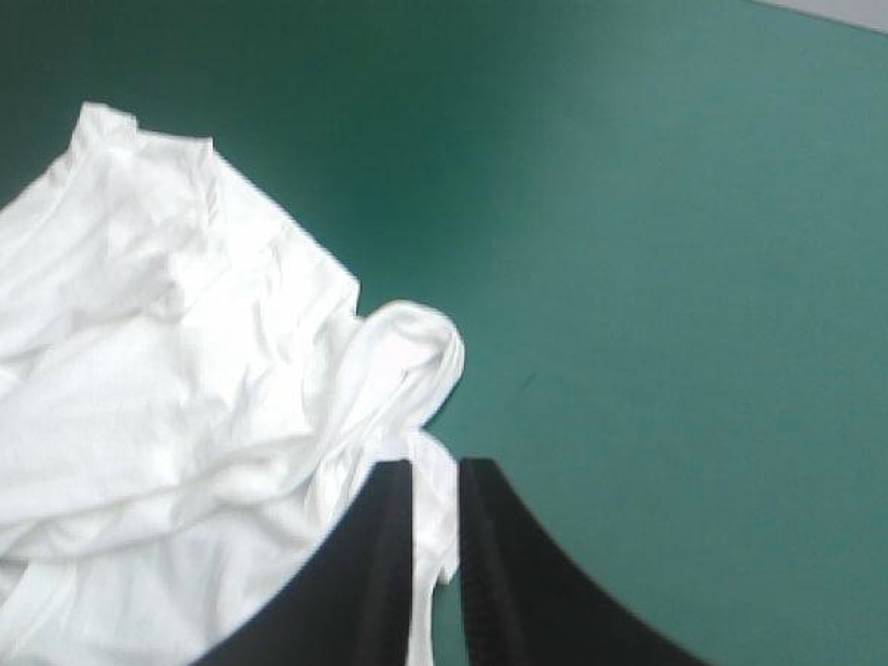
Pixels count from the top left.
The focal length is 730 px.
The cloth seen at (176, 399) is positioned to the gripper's left.
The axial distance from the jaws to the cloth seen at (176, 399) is 26.1 cm.
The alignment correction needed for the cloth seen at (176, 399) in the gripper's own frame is 13.7 cm to the left and 11.2 cm down.
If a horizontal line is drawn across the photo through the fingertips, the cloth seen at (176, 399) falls above it.
